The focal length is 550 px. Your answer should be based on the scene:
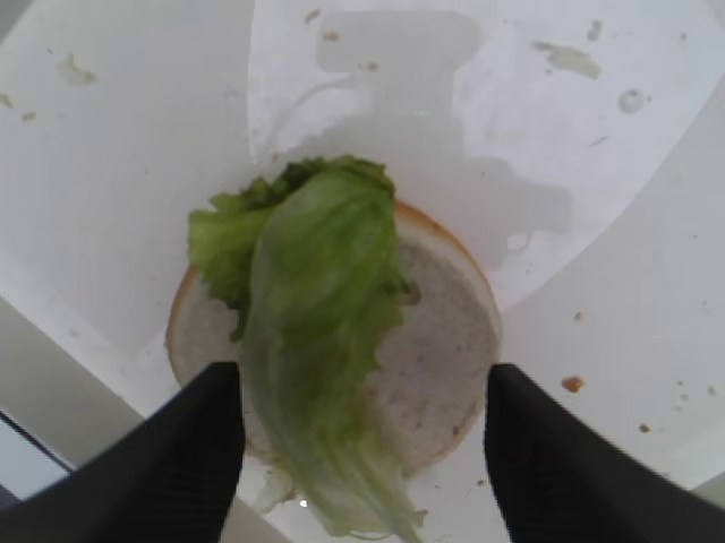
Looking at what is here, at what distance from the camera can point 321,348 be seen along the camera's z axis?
0.124 metres

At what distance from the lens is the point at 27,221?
0.525ft

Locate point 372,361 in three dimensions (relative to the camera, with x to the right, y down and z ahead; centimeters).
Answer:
(0.2, 2.9, 14.7)

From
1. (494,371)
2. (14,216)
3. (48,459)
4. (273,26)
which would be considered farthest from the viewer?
(48,459)

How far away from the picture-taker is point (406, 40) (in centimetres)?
13.6

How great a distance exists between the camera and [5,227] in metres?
0.161

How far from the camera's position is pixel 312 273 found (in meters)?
0.118

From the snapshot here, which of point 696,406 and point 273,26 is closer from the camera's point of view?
point 273,26

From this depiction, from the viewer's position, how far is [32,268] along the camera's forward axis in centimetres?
16.5

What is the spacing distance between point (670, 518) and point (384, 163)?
10.3 cm

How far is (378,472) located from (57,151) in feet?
0.412

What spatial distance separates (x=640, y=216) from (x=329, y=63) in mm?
91

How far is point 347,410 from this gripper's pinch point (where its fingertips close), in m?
0.027

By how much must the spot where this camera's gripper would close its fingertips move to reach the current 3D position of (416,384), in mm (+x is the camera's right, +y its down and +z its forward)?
(14, 4, 36)

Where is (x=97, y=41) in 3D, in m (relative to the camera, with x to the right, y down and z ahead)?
(-0.067, -0.054, 0.141)

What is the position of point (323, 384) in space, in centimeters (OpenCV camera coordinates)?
(-1.0, 3.1, 13.1)

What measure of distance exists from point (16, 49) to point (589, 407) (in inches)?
7.43

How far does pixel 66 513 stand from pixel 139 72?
0.363 feet

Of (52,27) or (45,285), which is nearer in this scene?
(52,27)

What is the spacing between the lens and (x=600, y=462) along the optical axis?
8.0 centimetres

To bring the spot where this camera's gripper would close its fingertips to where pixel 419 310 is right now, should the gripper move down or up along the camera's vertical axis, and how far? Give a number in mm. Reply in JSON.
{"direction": "up", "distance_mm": 18}

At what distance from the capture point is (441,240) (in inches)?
5.54

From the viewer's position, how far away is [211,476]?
0.325ft

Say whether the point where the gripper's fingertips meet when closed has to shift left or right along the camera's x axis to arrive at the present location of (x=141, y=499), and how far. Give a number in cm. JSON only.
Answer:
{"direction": "left", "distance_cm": 2.8}

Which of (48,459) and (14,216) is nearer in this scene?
(14,216)

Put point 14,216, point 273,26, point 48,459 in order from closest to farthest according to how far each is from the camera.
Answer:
point 273,26 → point 14,216 → point 48,459

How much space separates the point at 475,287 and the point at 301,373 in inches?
1.95
